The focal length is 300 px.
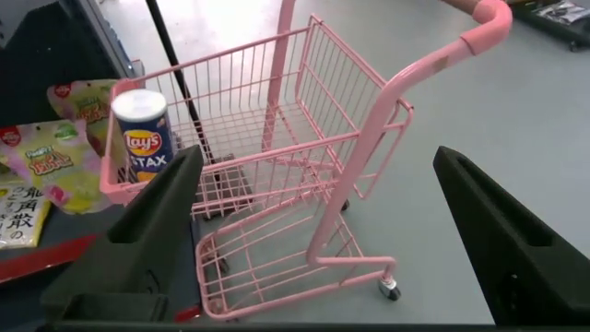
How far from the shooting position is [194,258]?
3.282 feet

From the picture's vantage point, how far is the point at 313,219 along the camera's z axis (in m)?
1.205

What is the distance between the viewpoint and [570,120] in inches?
64.43

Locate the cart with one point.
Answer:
(433,64)

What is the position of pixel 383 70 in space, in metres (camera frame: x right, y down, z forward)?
(0.620, -0.657, 2.074)

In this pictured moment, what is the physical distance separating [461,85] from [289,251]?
1.536 metres

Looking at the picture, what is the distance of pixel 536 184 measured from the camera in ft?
4.487

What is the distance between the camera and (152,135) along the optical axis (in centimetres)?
41.8

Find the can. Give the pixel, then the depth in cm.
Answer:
(143, 138), 41.7 cm

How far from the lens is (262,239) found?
113.7 cm

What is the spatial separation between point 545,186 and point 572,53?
1380mm

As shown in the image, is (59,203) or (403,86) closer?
(403,86)

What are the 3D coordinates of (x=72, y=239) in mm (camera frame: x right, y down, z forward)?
(-452, 148, 628)

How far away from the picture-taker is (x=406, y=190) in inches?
52.08

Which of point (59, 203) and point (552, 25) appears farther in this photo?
point (552, 25)

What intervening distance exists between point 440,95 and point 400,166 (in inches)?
27.28

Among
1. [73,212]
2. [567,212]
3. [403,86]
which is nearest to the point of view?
[403,86]

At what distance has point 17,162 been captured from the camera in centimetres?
57.9

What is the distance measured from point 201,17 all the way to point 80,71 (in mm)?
1950
